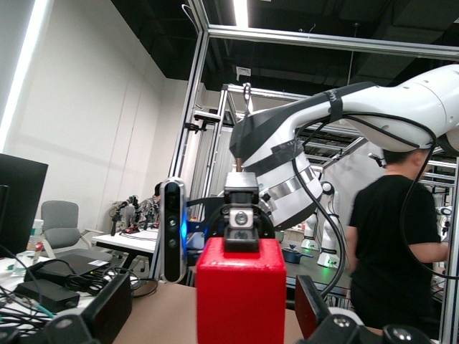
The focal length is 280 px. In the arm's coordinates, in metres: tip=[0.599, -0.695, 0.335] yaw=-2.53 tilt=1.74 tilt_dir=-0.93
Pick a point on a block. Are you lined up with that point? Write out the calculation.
Block: pixel (240, 294)
Spot straight below the gripper: (214, 280)
Error right in the picture ≈ 0.015 m
Error up in the picture ≈ -0.015 m
Picture right, in the arm's axes = (cos(yaw), sin(yaw)) = (cos(-2.53), sin(-2.53)) = (-0.819, -0.574)
Picture up, in the arm's axes = (-sin(yaw), cos(yaw)) = (0.574, -0.819)
Move = error right * picture right + error up * picture up = 0.015 * (-0.819, -0.574) + (-0.015) * (0.574, -0.819) = (-0.021, 0.004) m
Target = tip + move = (0.599, -0.695) + (-0.021, 0.004) = (0.578, -0.691) m
Distance to move = sqrt((-0.021)^2 + 0.004^2) = 0.021 m
Lined up (within 0.02 m)? 0.021 >= 0.02, so no
